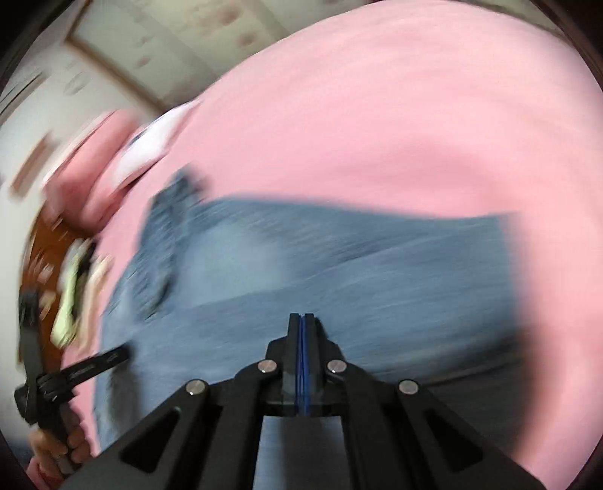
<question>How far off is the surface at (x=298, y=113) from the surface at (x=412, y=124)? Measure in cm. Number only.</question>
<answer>13.0</answer>
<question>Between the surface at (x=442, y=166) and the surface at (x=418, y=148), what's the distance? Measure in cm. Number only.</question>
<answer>2.0</answer>
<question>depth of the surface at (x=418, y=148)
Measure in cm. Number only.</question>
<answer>10.8</answer>
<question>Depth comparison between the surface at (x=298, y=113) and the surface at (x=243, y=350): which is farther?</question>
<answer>surface at (x=298, y=113)</answer>
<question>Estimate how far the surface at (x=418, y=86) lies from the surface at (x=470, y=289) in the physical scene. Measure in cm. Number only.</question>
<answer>16.3</answer>
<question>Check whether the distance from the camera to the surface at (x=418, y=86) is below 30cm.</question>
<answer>yes</answer>
